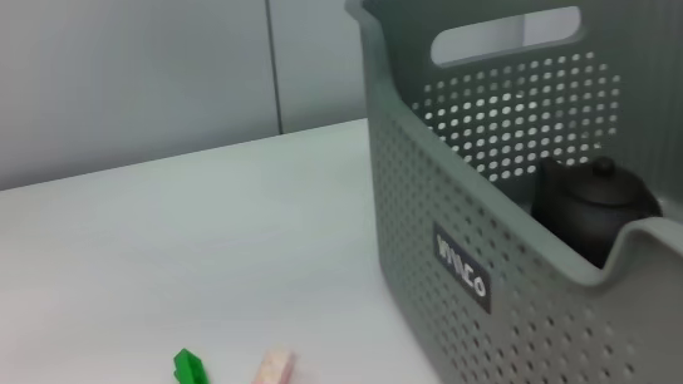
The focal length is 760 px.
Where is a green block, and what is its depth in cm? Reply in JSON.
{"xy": [191, 374], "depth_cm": 44.2}
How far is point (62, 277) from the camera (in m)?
0.568
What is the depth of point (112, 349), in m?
0.491
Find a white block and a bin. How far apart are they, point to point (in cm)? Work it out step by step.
White block: at (275, 367), depth: about 44.6 cm
Bin: at (482, 235), depth: about 33.2 cm
Gap across the image: about 13.1 cm
Depth gap = 44.6 - 33.2 = 11.4 cm
Straight-line distance = sqrt(gap across the image^2 + depth gap^2) = sqrt(13.1^2 + 11.4^2) = 17.4 cm
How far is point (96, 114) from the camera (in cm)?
71.7
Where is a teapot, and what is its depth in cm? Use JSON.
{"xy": [595, 202], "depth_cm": 49.4}
